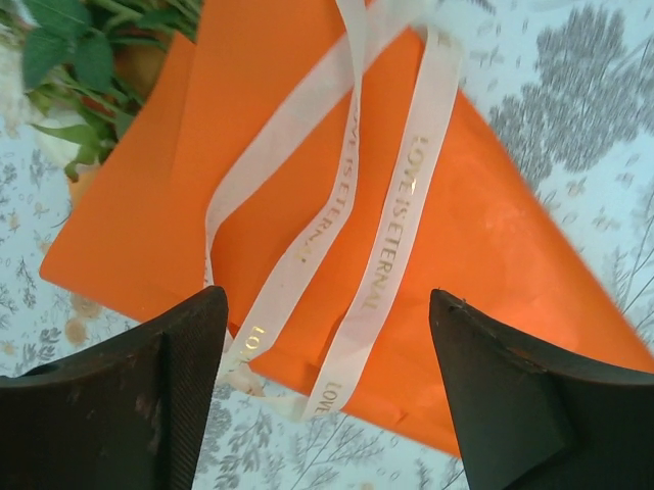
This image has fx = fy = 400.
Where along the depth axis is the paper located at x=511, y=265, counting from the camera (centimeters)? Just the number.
24.2
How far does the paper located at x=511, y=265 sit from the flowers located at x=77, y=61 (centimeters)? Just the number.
30.7
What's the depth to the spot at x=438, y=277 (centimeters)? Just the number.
25.1
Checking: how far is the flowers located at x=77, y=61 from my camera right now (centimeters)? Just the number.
26.0
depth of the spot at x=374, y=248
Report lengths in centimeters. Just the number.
25.6
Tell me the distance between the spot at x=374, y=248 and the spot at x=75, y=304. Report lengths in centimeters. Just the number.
32.3
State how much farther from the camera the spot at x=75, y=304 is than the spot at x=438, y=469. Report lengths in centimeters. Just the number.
8.4
